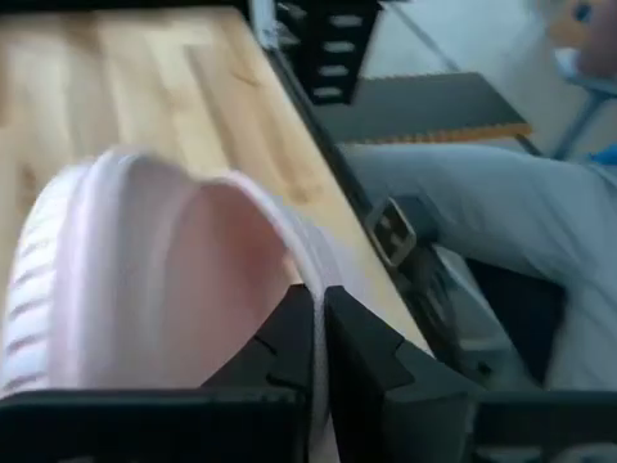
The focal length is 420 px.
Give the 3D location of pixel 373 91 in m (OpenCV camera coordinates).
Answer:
(0.321, -0.698, 2.112)

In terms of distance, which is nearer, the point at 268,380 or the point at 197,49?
the point at 268,380

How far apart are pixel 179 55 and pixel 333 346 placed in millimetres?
497

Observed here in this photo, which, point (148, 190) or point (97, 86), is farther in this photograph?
point (97, 86)

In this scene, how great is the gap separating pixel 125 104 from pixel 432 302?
0.355 meters

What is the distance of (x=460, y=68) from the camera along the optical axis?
2.501 meters

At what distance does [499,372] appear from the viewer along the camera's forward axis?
1.045 ft

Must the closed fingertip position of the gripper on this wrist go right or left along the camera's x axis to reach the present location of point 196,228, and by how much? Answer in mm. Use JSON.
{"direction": "left", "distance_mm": 41}

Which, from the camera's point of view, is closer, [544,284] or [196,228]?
[196,228]

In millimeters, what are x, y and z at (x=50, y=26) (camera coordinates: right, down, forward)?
(-310, -247, 481)

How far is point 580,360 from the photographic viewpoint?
0.646 metres

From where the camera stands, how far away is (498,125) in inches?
83.57

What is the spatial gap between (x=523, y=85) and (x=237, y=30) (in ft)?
7.737

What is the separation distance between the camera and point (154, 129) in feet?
1.336

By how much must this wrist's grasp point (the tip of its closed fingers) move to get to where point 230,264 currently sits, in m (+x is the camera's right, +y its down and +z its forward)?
(-0.031, -0.009, 0.031)

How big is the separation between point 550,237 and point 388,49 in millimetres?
2113

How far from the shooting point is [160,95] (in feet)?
1.444

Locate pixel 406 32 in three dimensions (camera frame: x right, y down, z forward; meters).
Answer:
(0.628, -1.277, 2.716)

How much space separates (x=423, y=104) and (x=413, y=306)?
197.6 centimetres

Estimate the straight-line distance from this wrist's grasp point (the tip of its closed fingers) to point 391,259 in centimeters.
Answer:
24.4

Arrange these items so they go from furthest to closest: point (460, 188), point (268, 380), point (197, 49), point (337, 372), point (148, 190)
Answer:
point (460, 188)
point (197, 49)
point (148, 190)
point (337, 372)
point (268, 380)

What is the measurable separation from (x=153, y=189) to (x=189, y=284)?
0.032m

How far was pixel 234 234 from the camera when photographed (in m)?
0.140

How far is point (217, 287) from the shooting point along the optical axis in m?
0.138

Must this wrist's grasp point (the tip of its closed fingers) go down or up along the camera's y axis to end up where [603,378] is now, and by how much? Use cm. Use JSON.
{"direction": "down", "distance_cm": 19.1}

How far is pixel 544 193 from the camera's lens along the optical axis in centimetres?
75.3

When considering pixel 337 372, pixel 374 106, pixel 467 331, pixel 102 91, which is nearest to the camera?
pixel 337 372
